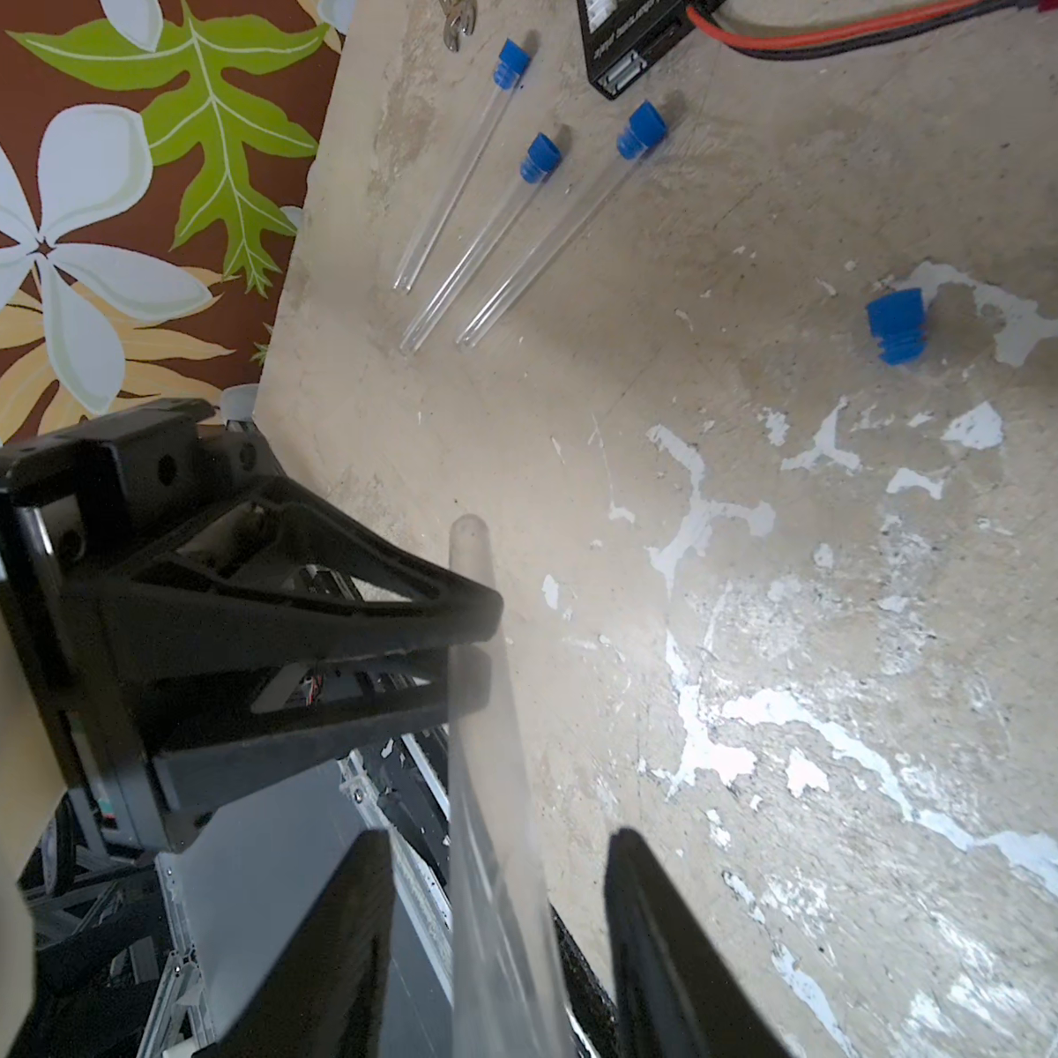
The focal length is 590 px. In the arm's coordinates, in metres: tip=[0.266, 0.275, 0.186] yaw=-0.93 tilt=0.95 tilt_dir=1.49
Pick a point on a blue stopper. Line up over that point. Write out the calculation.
Blue stopper: pixel (644, 130)
Where the gripper would land: (532, 850)
Gap right in the image ≈ -0.065 m (as if seen from straight overhead; perspective puts the point's pixel right of the landing spot)
Gap up in the image ≈ 0.239 m
Image right, in the arm's axes = (cos(yaw), sin(yaw)) = (cos(-0.93), sin(-0.93)) = (0.598, -0.802)
Image up, in the arm's axes = (-sin(yaw), cos(yaw)) = (0.802, 0.598)
Move = gap right · image right + gap up · image up = -0.065 · (0.598, -0.802) + 0.239 · (0.802, 0.598) = (0.153, 0.195) m
Target = tip + move = (0.266, 0.275) + (0.153, 0.195) = (0.419, 0.470) m
Length of the move = √(0.153² + 0.195²) = 0.248 m
Lined up before moving (within 0.02 m)? 0.248 ≥ 0.02, so no
